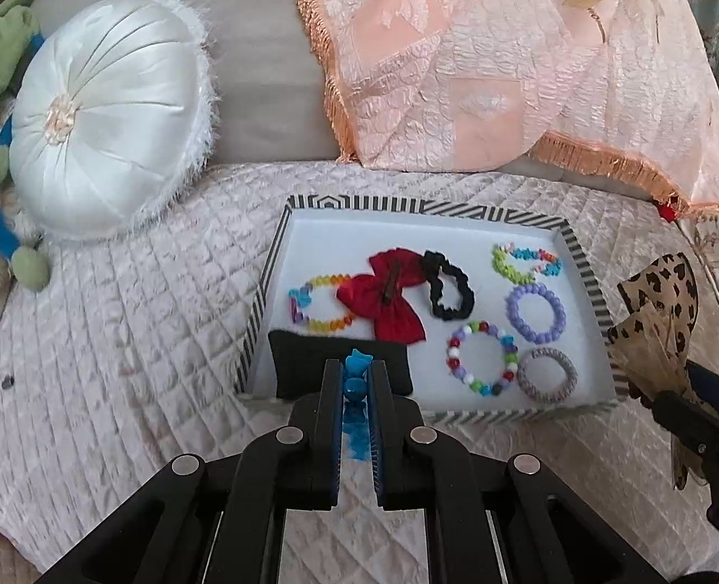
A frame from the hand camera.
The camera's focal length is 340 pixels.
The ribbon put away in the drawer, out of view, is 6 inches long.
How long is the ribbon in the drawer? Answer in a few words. 6 inches
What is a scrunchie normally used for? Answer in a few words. Tying back hair
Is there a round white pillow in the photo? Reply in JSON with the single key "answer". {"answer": "yes"}
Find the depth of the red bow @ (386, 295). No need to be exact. 288 mm.
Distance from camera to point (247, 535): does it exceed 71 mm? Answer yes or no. No.
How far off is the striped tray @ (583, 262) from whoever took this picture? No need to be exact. 311 mm.
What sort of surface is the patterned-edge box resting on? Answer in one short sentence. It is resting on a pale quilted cover.
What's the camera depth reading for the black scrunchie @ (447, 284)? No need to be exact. 324 mm.
